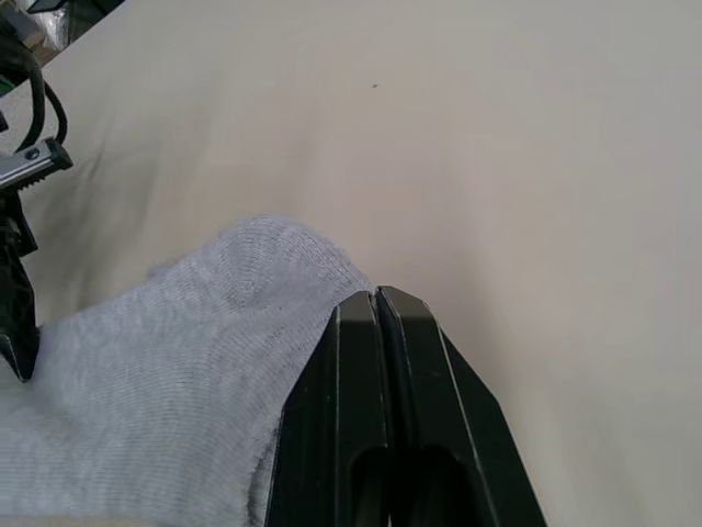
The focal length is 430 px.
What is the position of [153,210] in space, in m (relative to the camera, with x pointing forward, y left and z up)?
(0.268, 0.124, 0.031)

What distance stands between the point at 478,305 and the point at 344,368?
0.301ft

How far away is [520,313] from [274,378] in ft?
0.268

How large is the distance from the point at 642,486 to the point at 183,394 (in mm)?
122

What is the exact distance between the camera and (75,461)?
129mm

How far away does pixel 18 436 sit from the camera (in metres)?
0.140

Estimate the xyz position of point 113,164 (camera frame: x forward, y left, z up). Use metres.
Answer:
(0.317, 0.178, 0.071)

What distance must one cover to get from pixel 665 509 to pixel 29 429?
18.8 cm

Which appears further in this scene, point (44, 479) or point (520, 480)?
point (44, 479)

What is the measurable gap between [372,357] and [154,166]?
0.275 meters

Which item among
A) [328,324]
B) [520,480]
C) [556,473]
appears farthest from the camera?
[556,473]

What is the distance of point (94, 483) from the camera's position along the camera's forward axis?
121mm

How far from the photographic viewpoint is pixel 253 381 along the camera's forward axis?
0.111m

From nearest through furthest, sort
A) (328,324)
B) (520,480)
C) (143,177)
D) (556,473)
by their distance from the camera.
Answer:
1. (520,480)
2. (328,324)
3. (556,473)
4. (143,177)

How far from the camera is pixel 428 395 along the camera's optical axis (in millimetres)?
62

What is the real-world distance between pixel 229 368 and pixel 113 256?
7.26 inches

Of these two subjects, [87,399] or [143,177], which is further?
[143,177]

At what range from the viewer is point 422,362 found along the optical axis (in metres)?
0.067

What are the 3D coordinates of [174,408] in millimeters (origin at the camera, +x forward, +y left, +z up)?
(119, 49, -42)

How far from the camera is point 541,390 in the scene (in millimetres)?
125

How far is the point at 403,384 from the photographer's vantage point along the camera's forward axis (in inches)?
2.51

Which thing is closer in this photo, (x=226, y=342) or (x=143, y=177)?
(x=226, y=342)

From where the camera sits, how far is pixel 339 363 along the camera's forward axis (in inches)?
2.63
